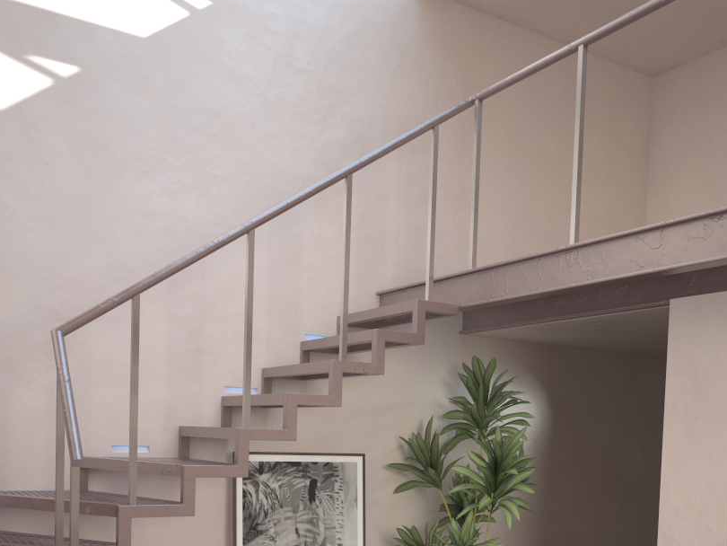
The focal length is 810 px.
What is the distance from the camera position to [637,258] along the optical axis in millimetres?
3648

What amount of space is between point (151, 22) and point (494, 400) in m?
3.02

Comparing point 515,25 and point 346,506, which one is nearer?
point 346,506

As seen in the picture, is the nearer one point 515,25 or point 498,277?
point 498,277

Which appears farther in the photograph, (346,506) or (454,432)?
(454,432)

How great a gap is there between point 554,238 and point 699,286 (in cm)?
225

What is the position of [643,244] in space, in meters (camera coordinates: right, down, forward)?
(1.21, -0.12, 3.63)

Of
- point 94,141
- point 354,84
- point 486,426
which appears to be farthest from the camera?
point 354,84

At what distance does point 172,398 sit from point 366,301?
57.1 inches

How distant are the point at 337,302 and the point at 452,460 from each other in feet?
4.57

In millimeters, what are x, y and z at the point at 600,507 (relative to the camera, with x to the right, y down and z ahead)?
(1920, 1850, 6290)

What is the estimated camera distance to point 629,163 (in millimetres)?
6888

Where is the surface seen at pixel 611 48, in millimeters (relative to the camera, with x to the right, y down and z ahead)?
(1872, -1637, 6673)

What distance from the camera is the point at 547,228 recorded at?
20.8 feet

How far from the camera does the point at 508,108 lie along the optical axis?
6.29 metres

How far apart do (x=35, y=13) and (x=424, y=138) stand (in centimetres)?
245

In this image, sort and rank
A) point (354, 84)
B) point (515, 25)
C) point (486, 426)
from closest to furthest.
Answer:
point (486, 426), point (354, 84), point (515, 25)

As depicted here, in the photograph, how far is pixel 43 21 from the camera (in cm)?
470

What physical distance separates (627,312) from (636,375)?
7.64 ft

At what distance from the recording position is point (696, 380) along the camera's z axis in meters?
3.86

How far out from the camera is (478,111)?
15.9ft

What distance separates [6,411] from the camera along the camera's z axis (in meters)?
4.24

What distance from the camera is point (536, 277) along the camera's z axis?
4.20 meters
